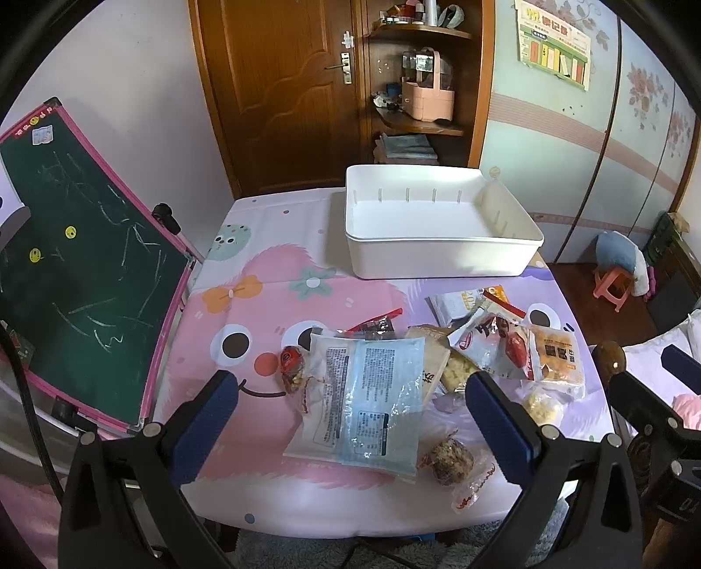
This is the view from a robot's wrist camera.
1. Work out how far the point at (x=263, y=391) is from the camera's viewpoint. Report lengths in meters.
0.31 m.
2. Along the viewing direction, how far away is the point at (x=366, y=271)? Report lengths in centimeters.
40 cm.
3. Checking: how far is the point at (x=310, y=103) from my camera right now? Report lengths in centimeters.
121 cm.
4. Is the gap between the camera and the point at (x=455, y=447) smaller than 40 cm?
Yes.
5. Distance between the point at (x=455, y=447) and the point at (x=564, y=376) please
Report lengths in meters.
0.17 m.
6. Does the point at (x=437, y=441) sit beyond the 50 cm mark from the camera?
No.
